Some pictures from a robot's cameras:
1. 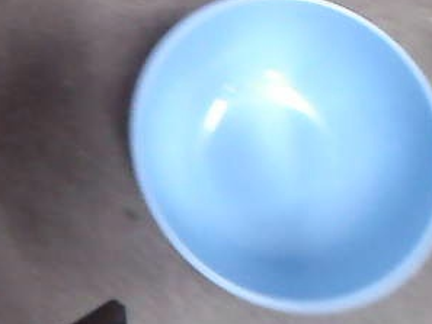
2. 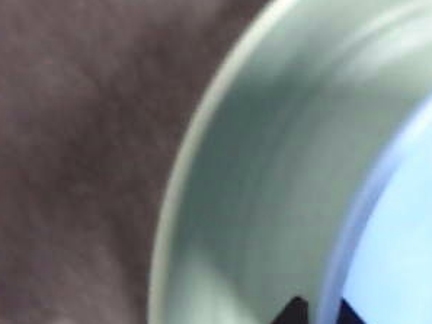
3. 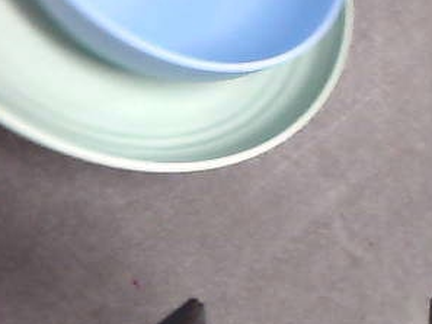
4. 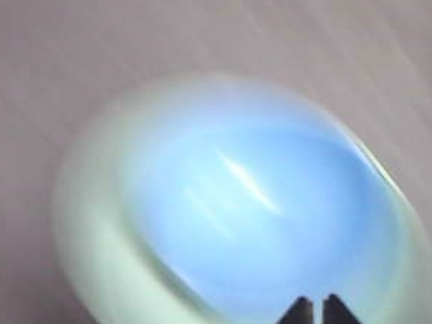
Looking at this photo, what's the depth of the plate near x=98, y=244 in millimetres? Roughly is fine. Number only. 393
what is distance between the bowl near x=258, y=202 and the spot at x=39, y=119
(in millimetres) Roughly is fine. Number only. 168
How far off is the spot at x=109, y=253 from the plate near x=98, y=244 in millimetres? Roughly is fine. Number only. 10
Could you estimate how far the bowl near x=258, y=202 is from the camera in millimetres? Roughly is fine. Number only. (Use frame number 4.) 422
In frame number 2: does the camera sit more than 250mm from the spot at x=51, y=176 No.
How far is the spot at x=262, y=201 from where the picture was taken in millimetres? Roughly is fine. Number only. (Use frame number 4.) 423
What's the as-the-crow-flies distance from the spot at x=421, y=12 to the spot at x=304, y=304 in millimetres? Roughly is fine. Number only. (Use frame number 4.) 525
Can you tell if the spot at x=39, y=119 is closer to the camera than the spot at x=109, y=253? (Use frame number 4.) No.
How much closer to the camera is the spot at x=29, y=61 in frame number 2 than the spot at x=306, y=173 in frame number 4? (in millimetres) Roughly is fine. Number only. 257
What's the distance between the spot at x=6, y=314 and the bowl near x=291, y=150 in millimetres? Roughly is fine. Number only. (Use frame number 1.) 143
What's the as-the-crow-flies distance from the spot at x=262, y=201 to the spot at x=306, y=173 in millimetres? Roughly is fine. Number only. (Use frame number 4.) 33
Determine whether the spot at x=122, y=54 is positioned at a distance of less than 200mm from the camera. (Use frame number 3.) No.
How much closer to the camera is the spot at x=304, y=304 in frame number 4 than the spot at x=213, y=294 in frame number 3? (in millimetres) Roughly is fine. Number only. 205
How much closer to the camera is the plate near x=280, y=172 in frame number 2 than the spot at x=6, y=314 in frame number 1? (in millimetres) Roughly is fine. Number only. 129
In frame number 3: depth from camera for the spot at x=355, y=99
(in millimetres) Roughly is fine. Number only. 395
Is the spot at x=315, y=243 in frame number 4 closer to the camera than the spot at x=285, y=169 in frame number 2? No.
